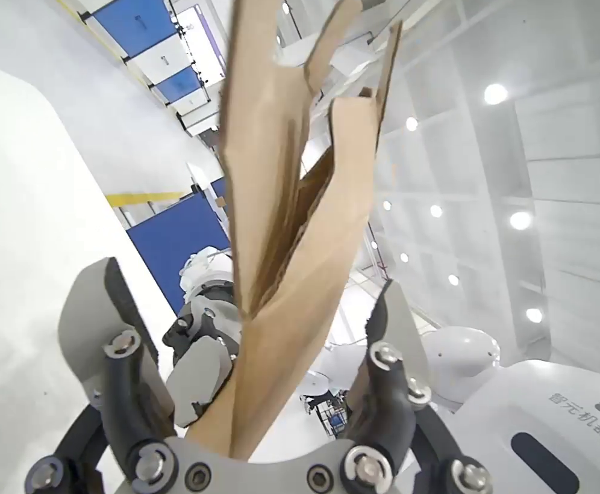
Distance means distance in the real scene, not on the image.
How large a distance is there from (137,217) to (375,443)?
2.675 metres

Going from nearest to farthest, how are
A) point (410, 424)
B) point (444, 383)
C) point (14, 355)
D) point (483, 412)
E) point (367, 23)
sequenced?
point (410, 424)
point (14, 355)
point (483, 412)
point (444, 383)
point (367, 23)

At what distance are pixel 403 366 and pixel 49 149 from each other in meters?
0.626

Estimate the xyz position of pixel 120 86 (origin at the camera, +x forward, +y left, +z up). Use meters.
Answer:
(3.562, 2.300, 2.104)

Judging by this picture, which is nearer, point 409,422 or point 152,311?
point 409,422

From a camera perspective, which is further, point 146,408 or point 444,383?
point 444,383

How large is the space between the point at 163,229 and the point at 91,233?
0.673 metres

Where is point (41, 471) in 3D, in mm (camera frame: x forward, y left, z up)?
(54, 64, -56)

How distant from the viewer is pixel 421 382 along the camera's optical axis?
0.286 feet

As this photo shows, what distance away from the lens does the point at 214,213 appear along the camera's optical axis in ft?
3.778

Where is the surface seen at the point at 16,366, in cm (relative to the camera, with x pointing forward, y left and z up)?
(23.0, 28.2, -11.7)

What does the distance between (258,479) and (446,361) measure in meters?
0.524

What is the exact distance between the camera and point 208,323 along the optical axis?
0.222 meters

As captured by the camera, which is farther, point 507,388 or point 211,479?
point 507,388

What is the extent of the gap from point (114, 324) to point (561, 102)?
5409mm

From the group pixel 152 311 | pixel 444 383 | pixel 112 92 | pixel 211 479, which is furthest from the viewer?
pixel 112 92

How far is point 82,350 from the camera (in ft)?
0.238

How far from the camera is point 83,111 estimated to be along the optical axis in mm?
2224

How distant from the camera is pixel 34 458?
20.2cm

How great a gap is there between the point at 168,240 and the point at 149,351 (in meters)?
1.152

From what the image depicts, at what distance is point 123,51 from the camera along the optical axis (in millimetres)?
3923

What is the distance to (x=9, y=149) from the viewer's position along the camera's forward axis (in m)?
0.356

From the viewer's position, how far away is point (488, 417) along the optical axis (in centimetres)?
32.5
